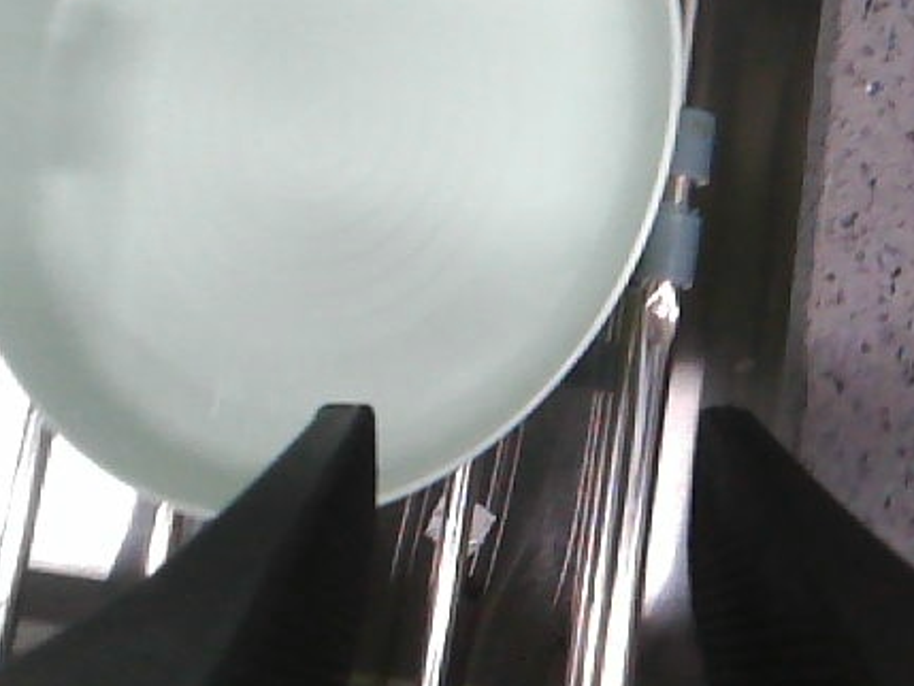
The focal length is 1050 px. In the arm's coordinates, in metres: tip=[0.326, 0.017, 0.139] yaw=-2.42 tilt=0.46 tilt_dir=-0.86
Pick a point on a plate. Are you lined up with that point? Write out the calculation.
Plate: pixel (309, 126)
Spot straight below the gripper: (528, 413)
Gap right in the picture: about -0.053 m
Gap up in the picture: about 0.063 m
Picture right, in the arm's axes = (cos(yaw), sin(yaw)) = (cos(-2.42), sin(-2.42)) = (-0.751, -0.661)
Picture up, in the arm's axes = (-sin(yaw), cos(yaw)) = (0.661, -0.751)
Move = gap right * picture right + gap up * picture up = -0.053 * (-0.751, -0.661) + 0.063 * (0.661, -0.751) = (0.081, -0.012) m
Target = tip + move = (0.326, 0.017) + (0.081, -0.012) = (0.407, 0.005) m
Length of the move = sqrt(0.081^2 + (-0.012)^2) = 0.082 m
Lined up (within 0.02 m)? 0.082 >= 0.02, so no
